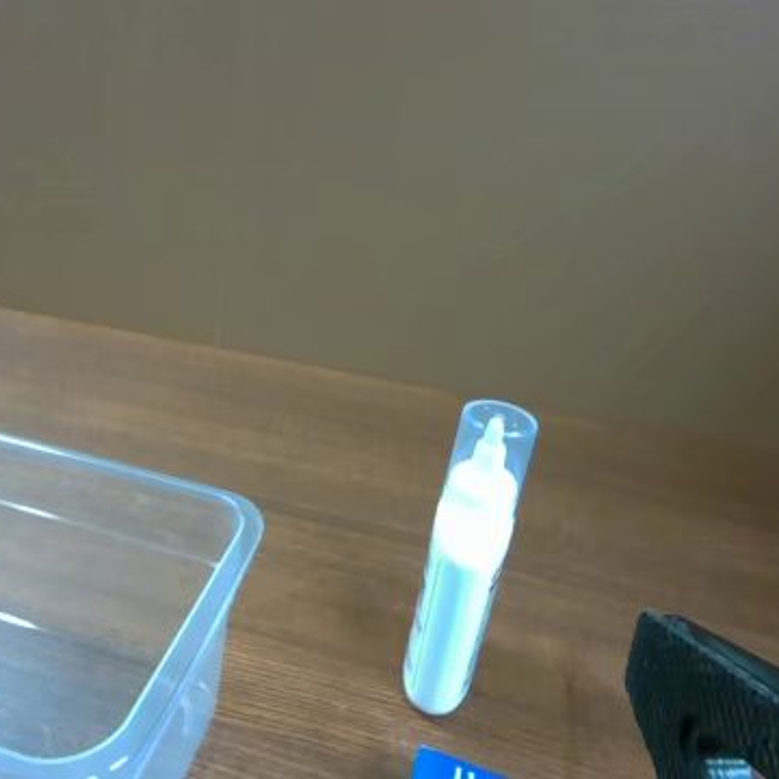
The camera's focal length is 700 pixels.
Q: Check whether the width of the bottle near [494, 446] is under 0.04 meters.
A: Yes
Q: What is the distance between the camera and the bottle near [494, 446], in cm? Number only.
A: 27.0
